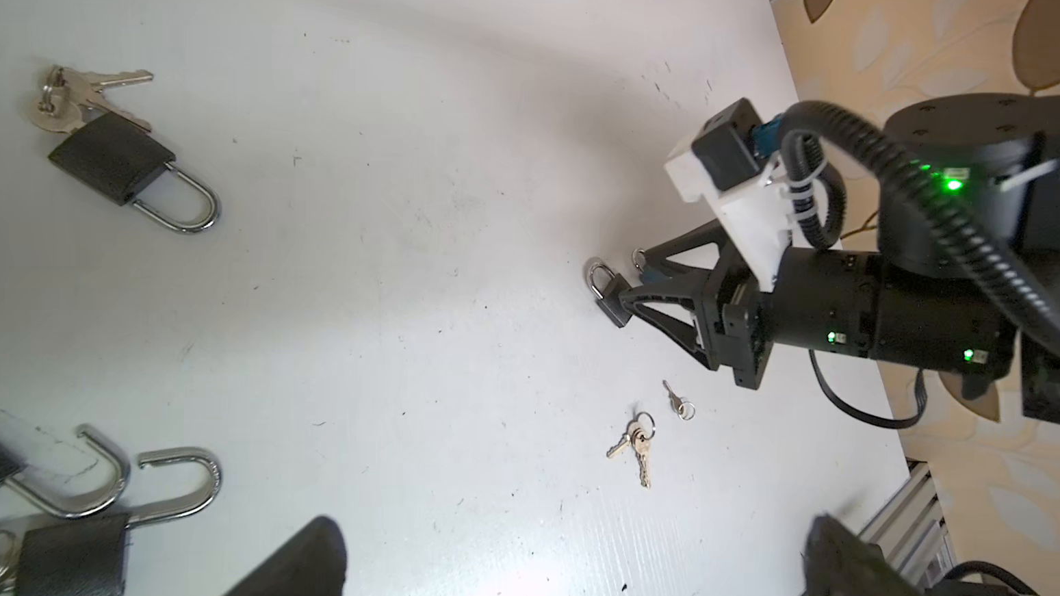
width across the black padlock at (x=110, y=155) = 3.1 centimeters
